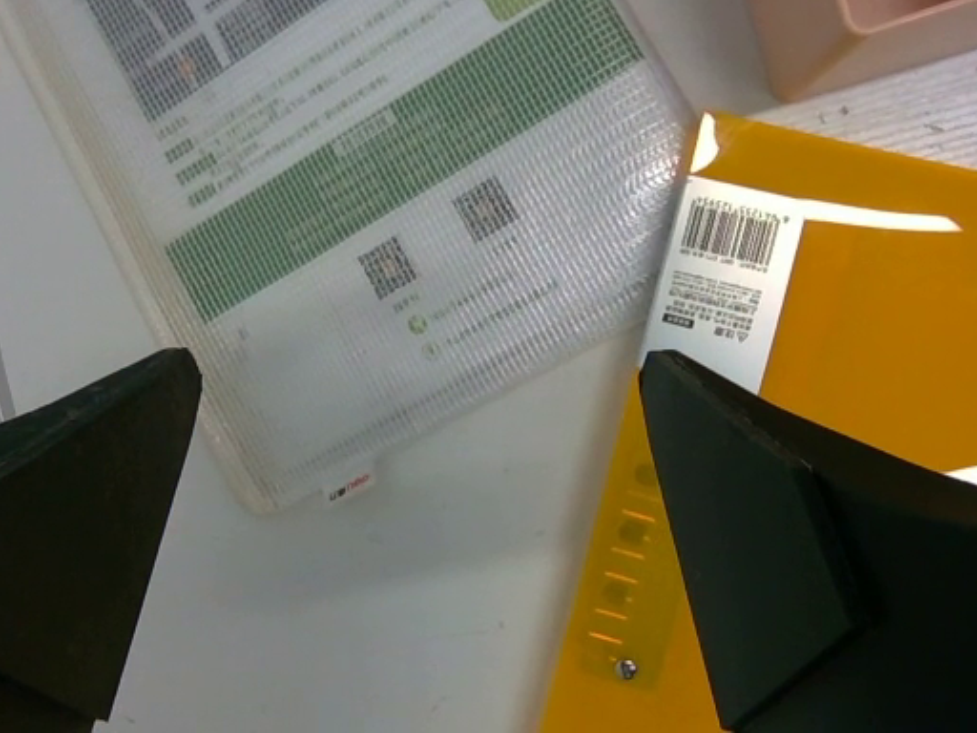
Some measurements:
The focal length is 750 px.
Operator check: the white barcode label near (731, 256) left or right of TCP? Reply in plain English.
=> The lateral correction needed for the white barcode label near (731, 256) is to the right.
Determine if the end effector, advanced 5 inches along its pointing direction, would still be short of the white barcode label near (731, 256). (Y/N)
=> N
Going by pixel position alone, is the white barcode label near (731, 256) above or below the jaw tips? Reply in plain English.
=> The white barcode label near (731, 256) appears above the jaw tips in the picture.
